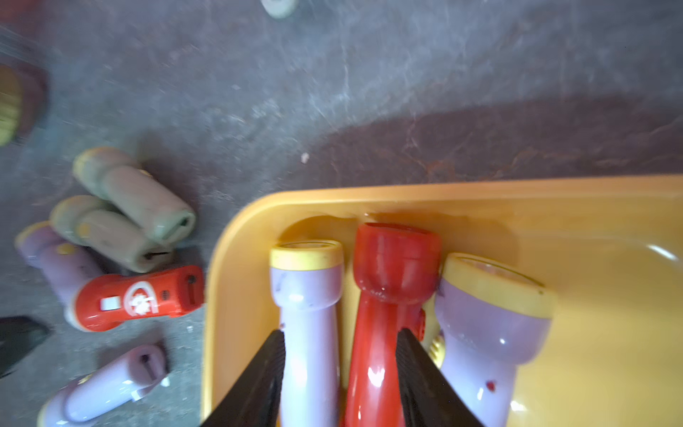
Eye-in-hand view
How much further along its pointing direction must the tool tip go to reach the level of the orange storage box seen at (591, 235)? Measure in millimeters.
About 41 mm.
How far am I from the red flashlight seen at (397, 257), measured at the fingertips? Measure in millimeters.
About 46 mm.
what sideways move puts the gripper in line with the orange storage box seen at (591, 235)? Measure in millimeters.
128 mm right.
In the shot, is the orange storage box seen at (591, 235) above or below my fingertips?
Above.
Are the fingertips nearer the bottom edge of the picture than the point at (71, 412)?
No.
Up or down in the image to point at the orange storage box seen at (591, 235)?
Up.
